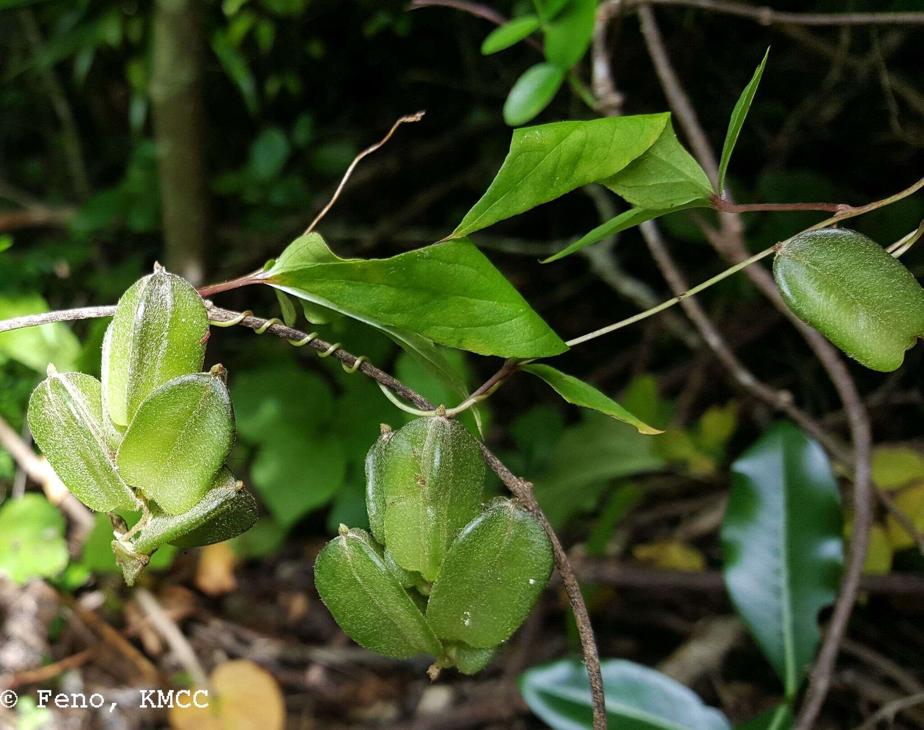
How long is the cluster of fruit capsule @ (148, 426), as best you can tell? In metres, please.
0.049
The cluster of fruit capsule @ (148, 426) width? In metres, please.
0.033
teleop here, will the glossy dark leaf @ (783, 545) fit between the pads at 0.02 metres open?
no
What's the actual width across the green winged seed capsule @ (429, 490)? In metres, please.
0.018
